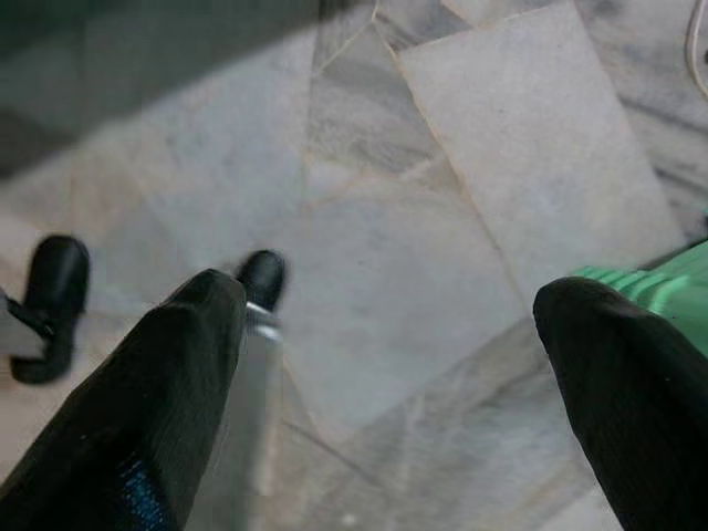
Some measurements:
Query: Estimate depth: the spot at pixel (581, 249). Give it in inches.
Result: around 28.2 inches
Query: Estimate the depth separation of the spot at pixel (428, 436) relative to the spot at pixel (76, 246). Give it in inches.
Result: around 4.2 inches
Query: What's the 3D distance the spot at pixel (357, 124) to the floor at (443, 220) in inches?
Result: around 7.5 inches
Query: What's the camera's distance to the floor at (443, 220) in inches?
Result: around 26.6 inches
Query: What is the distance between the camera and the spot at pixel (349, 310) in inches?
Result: around 26.0 inches
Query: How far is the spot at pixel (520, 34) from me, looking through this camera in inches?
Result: around 26.7 inches
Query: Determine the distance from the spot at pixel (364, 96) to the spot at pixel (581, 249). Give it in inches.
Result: around 16.4 inches
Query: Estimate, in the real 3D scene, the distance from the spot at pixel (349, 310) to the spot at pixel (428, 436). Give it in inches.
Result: around 9.4 inches
